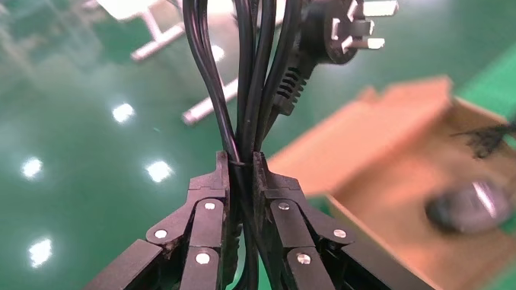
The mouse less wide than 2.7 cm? no
